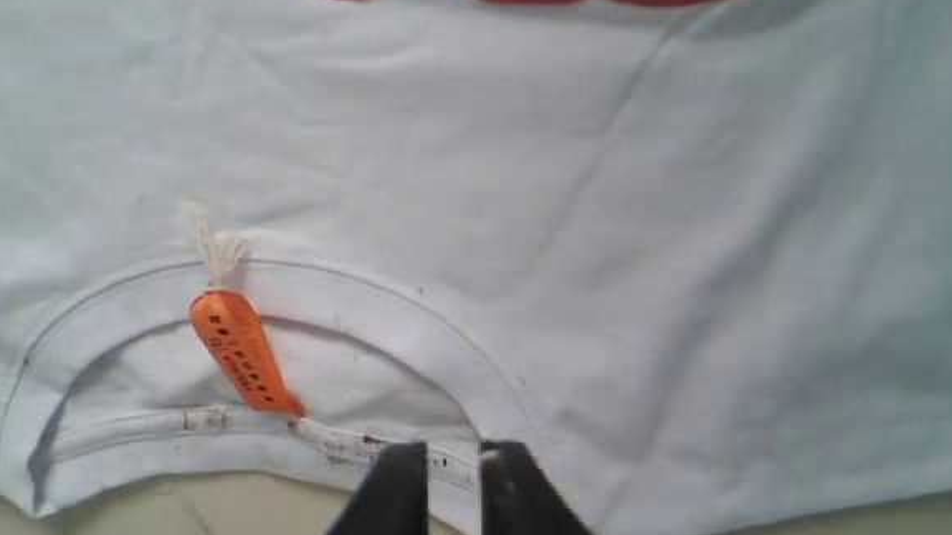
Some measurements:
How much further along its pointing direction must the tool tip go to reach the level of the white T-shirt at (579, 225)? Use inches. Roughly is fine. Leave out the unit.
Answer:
5
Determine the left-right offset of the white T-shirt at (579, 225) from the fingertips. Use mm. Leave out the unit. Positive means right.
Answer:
37
